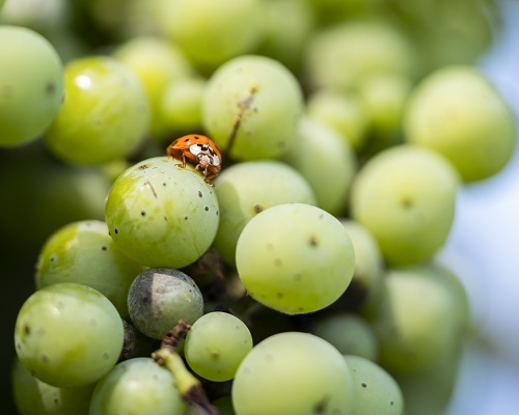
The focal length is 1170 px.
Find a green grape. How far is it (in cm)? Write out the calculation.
Position in the image: (406, 201)
Endpoints: (404, 144), (408, 264)
Span in the image = √((408 − 404)² + (264 − 144)²) = 120 px
Physical span ≈ 1.6 cm
Distance = focal length × physical span ÷ span in the image = 1170 × 1.6 ÷ 120 = 15.6 cm
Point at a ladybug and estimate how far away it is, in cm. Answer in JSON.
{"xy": [197, 155], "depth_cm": 13.4}
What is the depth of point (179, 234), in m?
0.128
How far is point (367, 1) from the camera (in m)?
0.184
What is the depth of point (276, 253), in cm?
12.3
